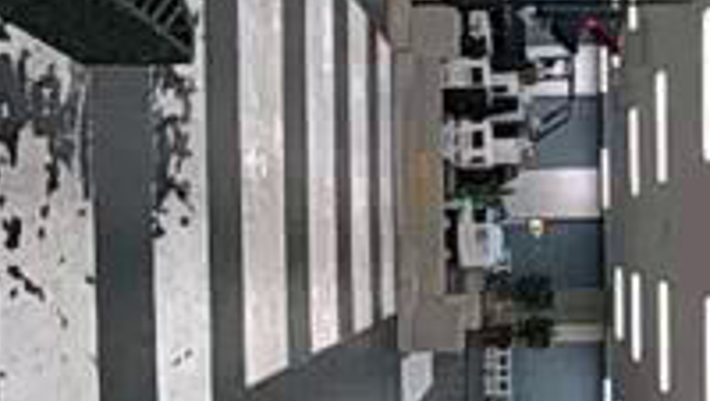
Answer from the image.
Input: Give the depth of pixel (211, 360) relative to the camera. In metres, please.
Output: 2.911 metres
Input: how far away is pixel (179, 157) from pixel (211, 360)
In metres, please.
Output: 0.750 metres
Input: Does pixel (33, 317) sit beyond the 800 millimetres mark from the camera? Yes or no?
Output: yes
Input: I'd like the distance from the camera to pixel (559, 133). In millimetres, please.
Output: 11673 millimetres
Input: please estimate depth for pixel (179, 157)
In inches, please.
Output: 107.8 inches
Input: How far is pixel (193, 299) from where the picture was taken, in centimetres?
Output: 280.7 centimetres
